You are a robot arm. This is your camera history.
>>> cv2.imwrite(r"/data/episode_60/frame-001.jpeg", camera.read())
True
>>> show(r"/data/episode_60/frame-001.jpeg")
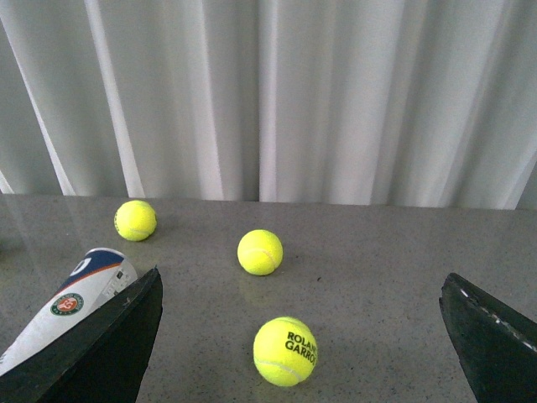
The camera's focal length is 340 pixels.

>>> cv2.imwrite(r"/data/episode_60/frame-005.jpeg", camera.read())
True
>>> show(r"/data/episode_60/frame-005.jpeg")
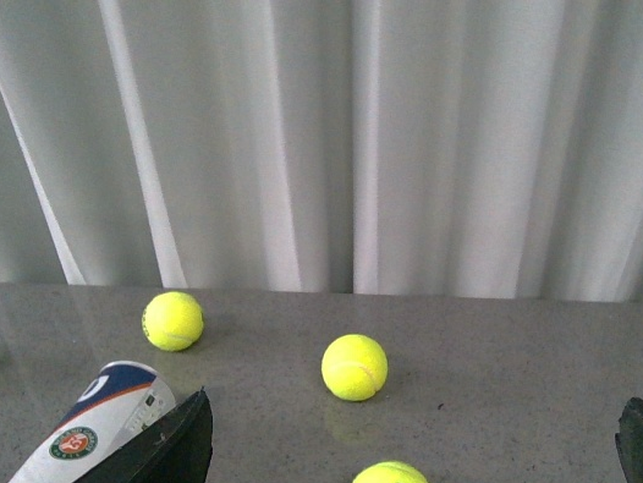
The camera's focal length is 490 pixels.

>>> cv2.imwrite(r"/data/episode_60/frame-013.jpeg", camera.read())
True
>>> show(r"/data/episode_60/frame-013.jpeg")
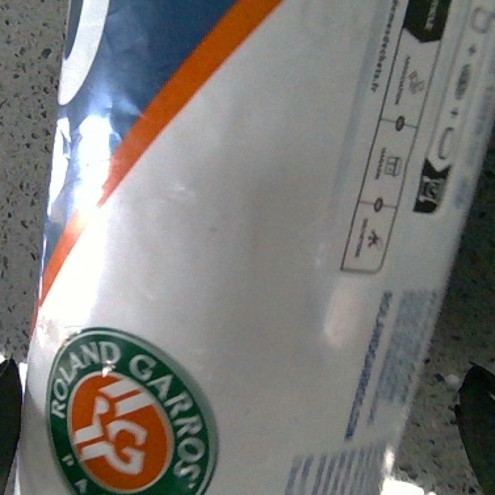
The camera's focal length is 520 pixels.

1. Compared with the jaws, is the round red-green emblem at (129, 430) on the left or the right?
left
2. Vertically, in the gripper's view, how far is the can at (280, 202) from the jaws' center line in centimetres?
up: 4.2
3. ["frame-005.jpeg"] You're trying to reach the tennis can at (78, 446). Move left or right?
left
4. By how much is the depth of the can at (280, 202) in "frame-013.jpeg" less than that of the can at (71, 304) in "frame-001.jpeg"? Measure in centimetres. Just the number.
29.4
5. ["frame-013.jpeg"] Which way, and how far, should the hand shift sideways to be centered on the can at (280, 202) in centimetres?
right: 0.4
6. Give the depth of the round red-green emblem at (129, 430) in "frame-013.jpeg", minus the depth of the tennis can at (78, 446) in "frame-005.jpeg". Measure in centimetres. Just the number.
-28.2
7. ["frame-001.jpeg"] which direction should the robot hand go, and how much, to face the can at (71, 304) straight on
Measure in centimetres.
left: 22.4 / down: 20.5
